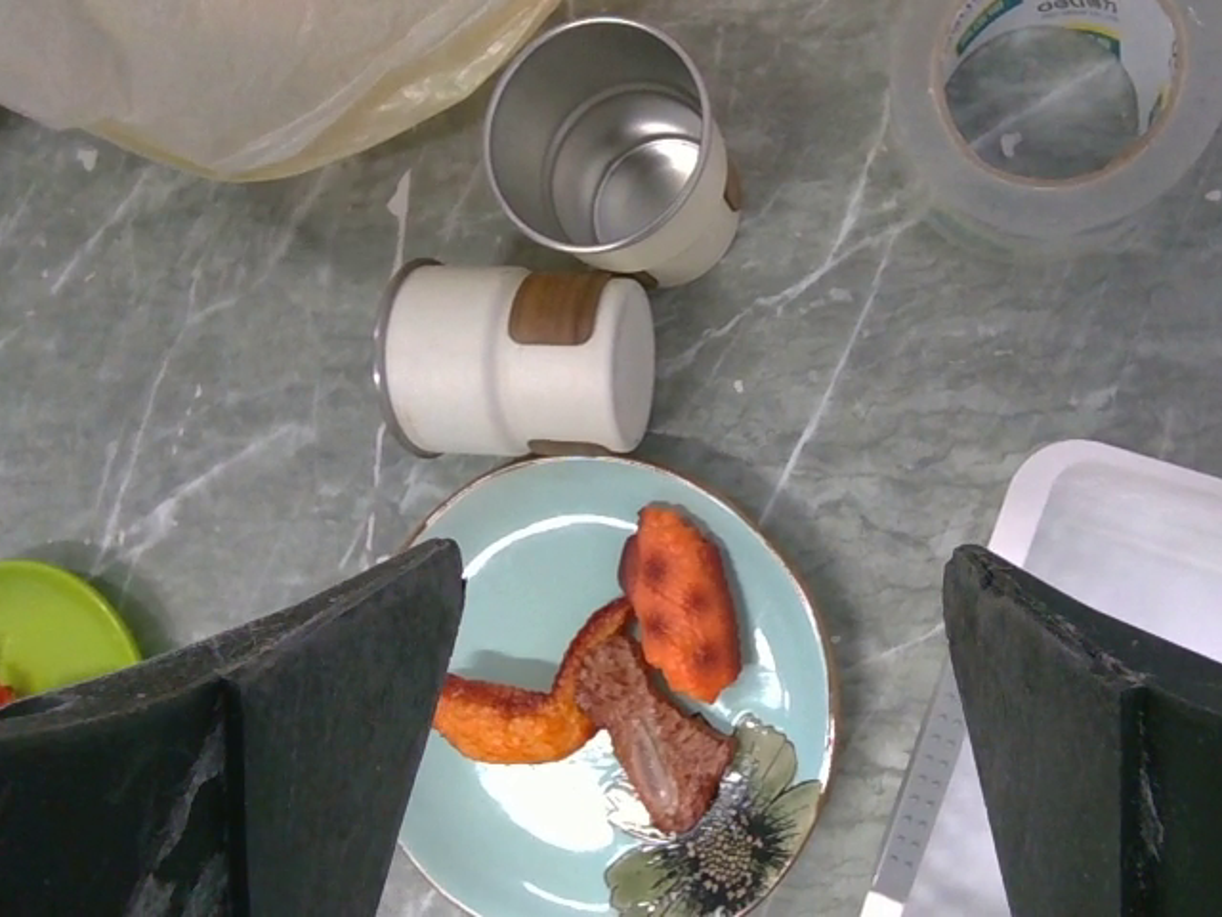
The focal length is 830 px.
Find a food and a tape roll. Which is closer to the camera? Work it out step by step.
Food: at (669, 572), depth ≈ 31.4 cm
Tape roll: at (1001, 211), depth ≈ 27.8 cm
Depths: 27.8 < 31.4
Closer: tape roll
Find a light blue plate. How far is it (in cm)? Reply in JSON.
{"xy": [535, 841], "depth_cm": 34.1}
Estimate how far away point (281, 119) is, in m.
0.290
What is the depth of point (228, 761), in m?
0.082
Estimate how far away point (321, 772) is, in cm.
10.0
